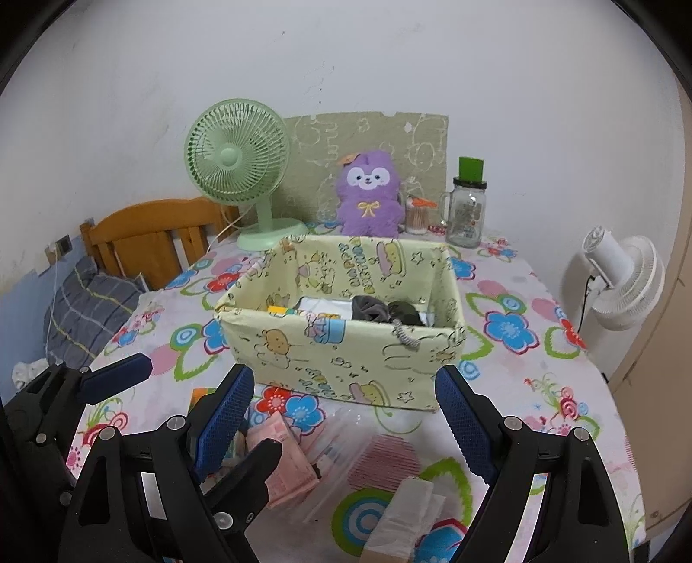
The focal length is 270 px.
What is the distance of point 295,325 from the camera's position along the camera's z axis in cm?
18.3

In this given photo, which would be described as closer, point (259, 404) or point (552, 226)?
point (259, 404)

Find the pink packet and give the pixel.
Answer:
(286, 464)

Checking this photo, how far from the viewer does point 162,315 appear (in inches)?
14.25

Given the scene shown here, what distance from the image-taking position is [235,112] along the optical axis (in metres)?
0.36

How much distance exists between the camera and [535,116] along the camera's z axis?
416mm

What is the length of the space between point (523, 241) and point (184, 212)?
1.00 m

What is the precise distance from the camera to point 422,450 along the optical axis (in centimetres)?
18.5

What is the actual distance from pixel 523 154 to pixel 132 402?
0.89 m

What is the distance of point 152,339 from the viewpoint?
1.022 ft

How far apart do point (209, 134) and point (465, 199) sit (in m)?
0.51

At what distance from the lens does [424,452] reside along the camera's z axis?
0.604 feet

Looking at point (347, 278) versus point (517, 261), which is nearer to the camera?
point (347, 278)

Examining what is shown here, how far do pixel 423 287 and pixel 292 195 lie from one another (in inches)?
19.29

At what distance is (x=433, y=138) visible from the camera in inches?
20.56

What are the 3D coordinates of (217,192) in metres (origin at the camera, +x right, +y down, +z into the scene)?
(-0.246, -0.203, 0.450)

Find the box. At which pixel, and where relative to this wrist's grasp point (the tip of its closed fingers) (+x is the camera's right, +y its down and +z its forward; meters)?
(346, 347), offset (0.001, -0.001, 0.055)

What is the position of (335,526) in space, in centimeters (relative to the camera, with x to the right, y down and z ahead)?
(-0.6, 16.3, 13.7)
